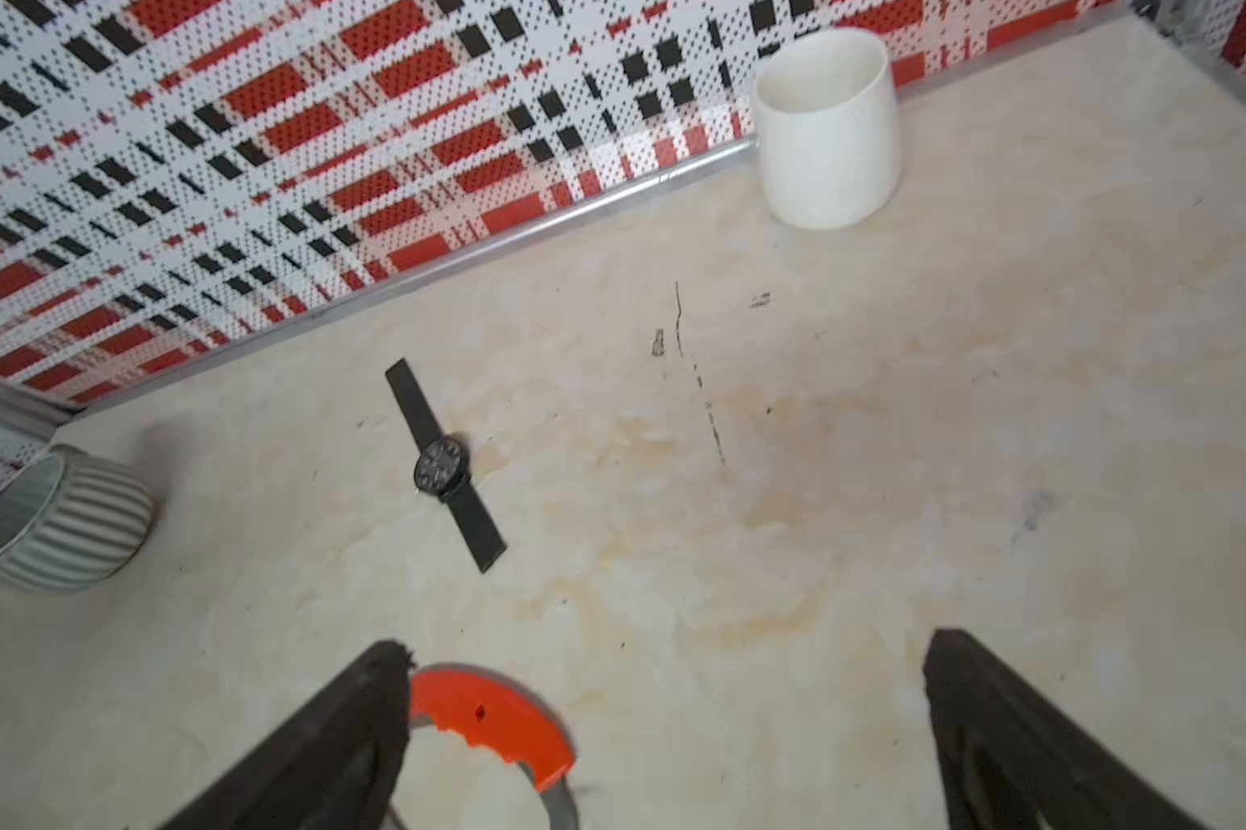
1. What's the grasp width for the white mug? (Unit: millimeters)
The true width of the white mug is 86 mm.
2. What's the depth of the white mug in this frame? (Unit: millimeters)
Measured from the camera, the white mug is 364 mm away.
